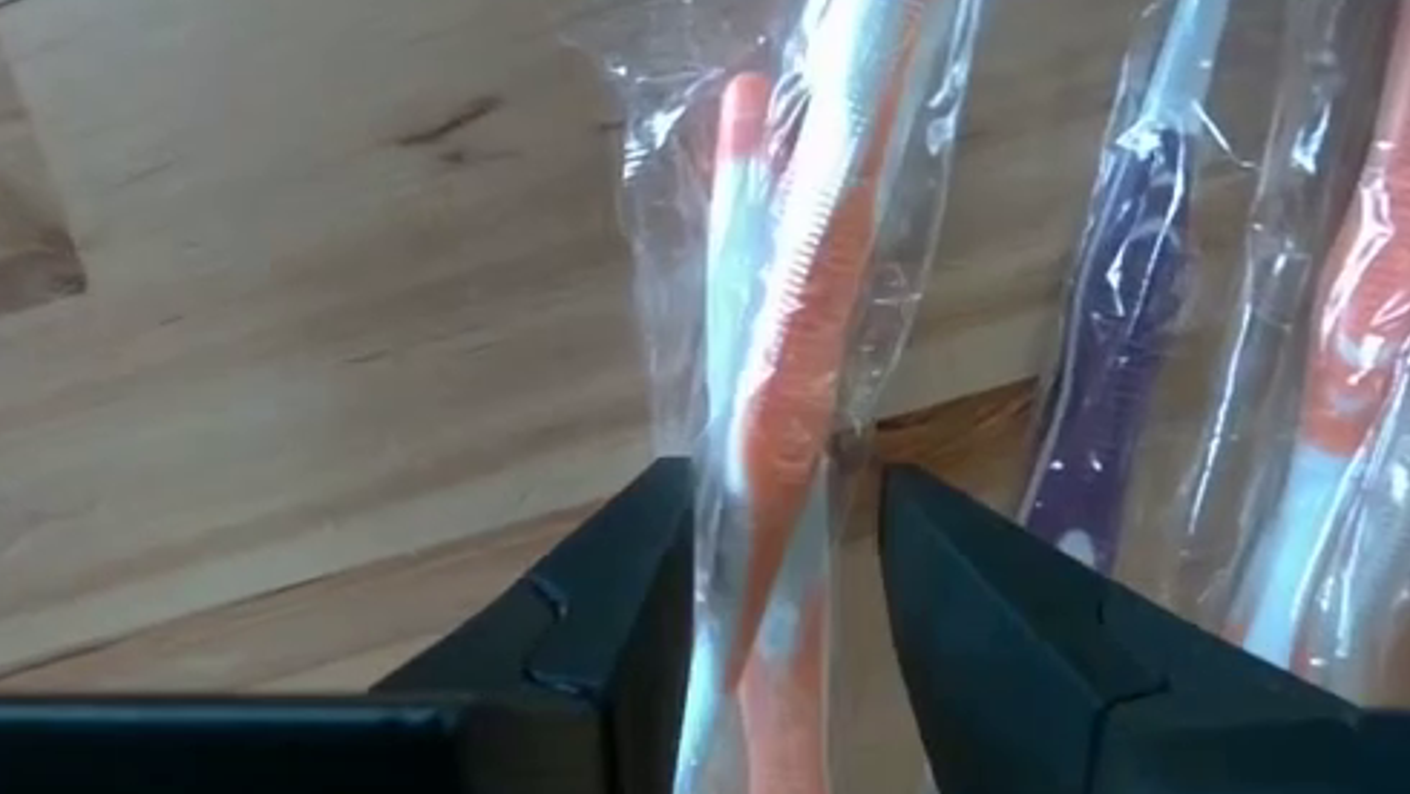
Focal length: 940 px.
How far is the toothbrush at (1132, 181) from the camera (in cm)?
11.4
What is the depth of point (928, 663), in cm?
8.6
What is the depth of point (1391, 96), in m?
0.106
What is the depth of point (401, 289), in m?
0.115
